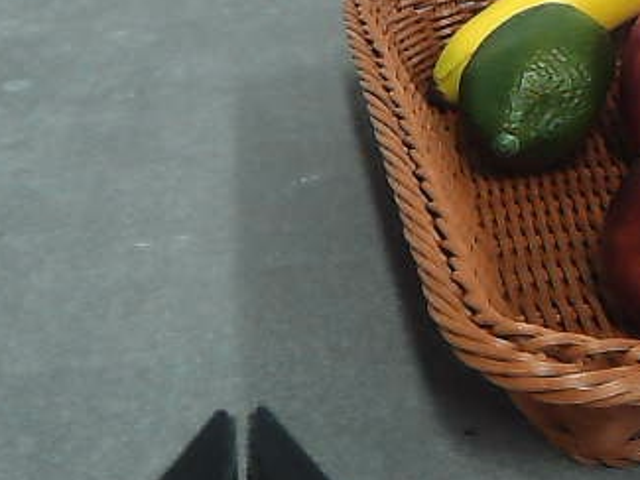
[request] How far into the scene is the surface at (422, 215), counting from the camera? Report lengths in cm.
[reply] About 26.4 cm from the camera.
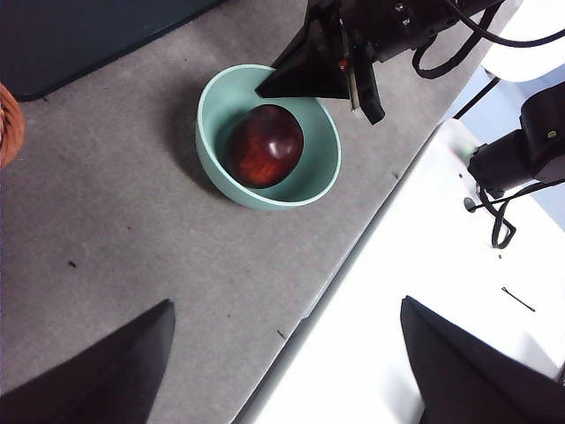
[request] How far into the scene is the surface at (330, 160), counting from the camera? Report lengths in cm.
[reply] About 33.3 cm from the camera.
